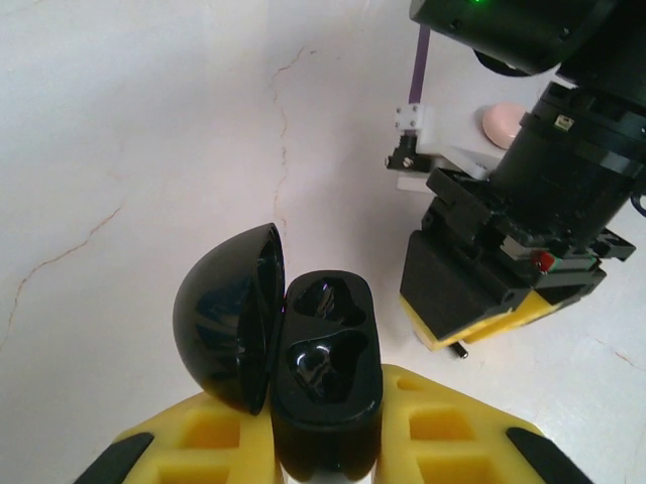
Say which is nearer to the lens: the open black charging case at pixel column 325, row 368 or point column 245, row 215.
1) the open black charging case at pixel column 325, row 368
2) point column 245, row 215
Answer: 1
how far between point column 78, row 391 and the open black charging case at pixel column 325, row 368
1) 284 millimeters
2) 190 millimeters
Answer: 2
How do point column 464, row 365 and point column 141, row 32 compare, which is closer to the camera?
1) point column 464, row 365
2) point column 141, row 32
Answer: 1
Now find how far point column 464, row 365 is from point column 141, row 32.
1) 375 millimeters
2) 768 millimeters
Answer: 1
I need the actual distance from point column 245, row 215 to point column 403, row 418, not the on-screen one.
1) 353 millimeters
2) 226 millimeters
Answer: 2
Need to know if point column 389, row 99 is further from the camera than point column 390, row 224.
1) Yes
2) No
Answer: 1
